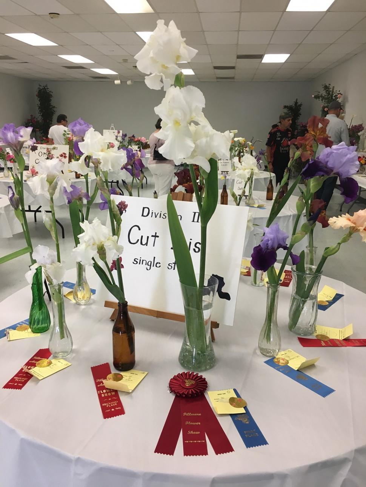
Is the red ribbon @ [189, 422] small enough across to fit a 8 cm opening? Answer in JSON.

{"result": false}

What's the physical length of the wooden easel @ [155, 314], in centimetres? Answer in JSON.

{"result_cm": 32.1}

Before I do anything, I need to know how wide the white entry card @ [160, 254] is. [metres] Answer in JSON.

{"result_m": 0.348}

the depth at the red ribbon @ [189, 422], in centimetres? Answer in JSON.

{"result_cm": 100.8}

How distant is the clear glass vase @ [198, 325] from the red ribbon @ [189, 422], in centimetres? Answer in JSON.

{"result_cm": 22.7}

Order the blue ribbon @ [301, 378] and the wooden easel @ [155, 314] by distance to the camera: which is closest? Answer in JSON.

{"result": "blue ribbon"}

